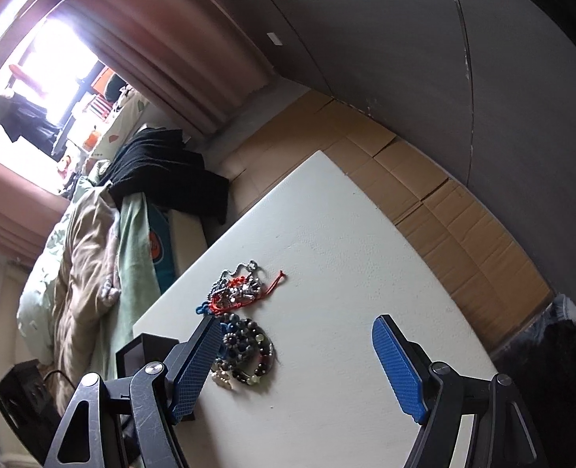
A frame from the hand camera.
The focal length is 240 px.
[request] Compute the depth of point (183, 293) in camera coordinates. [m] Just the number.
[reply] 0.317
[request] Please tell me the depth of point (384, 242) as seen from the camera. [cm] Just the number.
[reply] 19.3
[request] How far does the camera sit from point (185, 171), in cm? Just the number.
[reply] 93.3
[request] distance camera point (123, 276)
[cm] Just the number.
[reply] 48.4
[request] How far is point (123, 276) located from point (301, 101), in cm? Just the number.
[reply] 115.7
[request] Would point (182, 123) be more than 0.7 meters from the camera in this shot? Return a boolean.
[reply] True
